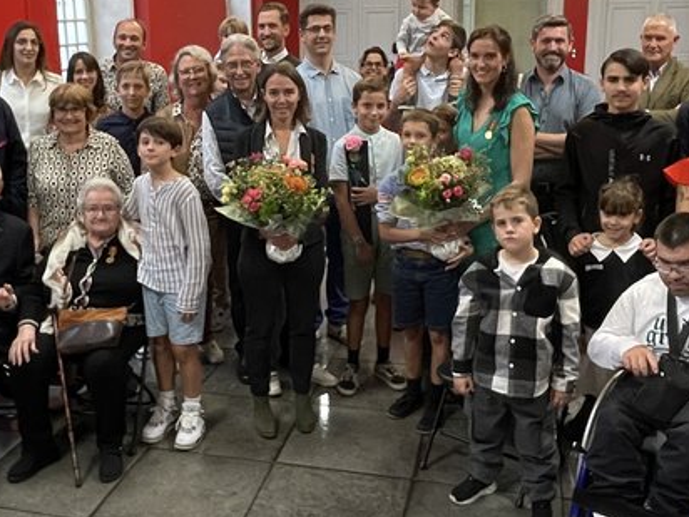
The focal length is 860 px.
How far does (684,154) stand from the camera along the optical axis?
384cm

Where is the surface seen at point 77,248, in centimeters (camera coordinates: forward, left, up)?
(351, 112, 4)

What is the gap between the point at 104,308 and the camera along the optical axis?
3472mm

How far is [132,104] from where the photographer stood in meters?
4.25

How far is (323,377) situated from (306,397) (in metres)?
0.51

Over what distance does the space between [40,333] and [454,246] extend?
169cm

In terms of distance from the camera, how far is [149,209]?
11.4ft

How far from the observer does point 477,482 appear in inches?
130

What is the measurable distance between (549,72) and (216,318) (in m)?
2.33

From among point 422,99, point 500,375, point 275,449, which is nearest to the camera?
point 500,375

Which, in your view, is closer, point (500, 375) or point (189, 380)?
point (500, 375)

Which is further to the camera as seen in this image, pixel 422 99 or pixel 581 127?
pixel 422 99

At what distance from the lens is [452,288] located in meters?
3.59

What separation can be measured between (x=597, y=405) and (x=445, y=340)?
104cm

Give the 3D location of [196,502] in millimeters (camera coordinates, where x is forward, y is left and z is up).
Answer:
(3248, 573, -921)

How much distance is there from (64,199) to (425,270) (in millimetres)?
1609

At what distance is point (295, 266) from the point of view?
11.7 ft

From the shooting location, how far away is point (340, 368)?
445cm

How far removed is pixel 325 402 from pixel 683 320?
73.5 inches

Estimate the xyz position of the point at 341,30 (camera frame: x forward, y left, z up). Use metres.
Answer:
(12.34, 0.08, 3.30)

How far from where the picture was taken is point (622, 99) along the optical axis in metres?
3.58

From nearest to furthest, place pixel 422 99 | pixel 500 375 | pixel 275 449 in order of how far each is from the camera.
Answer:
pixel 500 375 < pixel 275 449 < pixel 422 99
